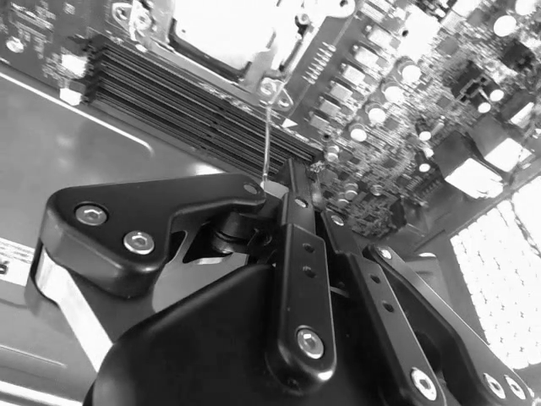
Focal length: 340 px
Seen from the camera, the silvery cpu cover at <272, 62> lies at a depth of 0.17 meters.
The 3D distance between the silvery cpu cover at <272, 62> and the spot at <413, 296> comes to 0.13 meters.
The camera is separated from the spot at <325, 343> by 0.06 meters.
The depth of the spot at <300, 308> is 0.07 meters.
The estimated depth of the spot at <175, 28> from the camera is 0.16 meters.
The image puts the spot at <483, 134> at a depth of 0.17 meters.
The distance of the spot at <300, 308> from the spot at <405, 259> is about 0.15 meters.
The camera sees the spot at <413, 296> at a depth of 0.10 meters.
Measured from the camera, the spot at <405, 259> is 0.20 meters away.
